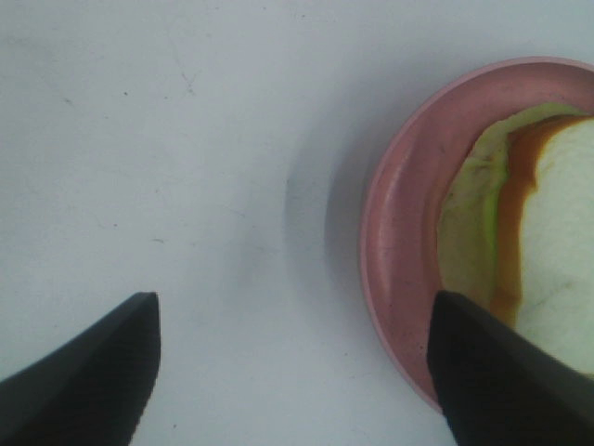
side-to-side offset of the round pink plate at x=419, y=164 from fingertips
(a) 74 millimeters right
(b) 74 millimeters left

a

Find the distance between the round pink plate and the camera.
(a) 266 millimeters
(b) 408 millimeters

a

